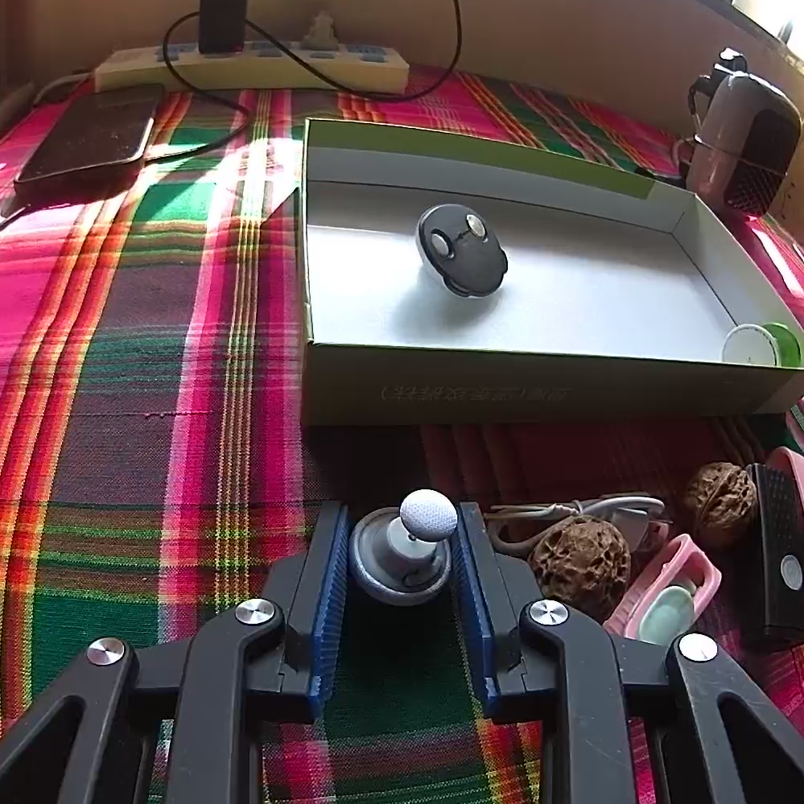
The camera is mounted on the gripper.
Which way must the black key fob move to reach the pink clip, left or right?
Right

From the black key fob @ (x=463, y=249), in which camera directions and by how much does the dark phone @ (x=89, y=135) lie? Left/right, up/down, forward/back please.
20.5 centimeters left, 9.5 centimeters up, 3.5 centimeters forward

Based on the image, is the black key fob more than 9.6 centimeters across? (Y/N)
N

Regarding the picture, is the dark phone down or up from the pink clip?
Up

